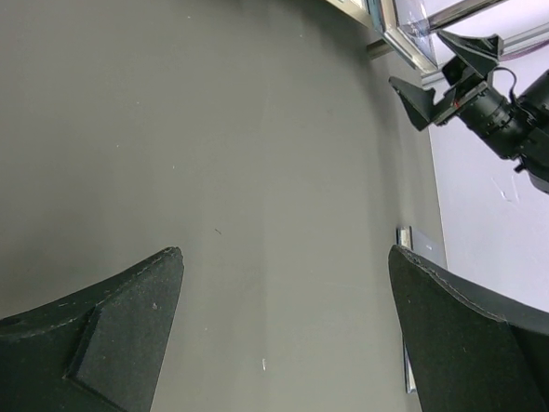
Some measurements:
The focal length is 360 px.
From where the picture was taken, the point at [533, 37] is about 77.4 centimetres away.
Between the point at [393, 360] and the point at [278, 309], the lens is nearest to the point at [278, 309].
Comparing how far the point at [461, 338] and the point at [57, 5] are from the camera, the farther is the point at [57, 5].
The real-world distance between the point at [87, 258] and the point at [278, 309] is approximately 15.4 centimetres.
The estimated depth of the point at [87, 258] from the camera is 18.0 centimetres.
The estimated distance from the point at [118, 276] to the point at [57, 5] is 16.6 centimetres.
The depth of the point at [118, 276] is 10.9 centimetres.
